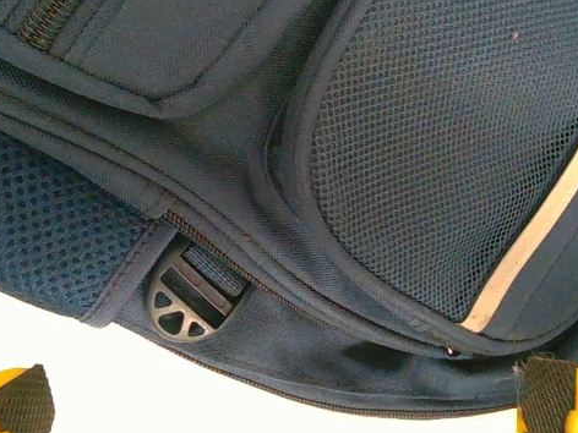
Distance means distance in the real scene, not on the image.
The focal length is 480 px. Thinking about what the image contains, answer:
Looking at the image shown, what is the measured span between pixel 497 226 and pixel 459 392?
78mm

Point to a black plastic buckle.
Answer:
(189, 301)

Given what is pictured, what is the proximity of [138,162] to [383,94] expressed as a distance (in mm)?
69

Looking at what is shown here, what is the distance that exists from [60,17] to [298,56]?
57 mm

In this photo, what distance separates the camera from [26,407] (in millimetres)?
85

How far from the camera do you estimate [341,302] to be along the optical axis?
154mm

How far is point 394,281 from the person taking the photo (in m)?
0.150

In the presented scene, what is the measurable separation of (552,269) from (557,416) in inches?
4.26

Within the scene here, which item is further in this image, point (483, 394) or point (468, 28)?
point (483, 394)

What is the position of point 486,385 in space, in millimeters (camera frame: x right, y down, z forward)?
(81, 70, 200)

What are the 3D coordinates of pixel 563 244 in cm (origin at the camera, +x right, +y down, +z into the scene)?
(10.1, 1.0, 17.8)

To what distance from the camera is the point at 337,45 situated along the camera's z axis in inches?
4.94

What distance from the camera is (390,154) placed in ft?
0.461

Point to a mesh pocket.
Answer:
(461, 115)

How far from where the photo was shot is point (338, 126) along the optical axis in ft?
0.434

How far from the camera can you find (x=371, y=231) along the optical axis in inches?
5.64

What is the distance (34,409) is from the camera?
0.089 m

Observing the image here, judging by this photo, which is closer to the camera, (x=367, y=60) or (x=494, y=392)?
(x=367, y=60)

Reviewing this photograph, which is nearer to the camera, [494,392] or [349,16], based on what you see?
[349,16]
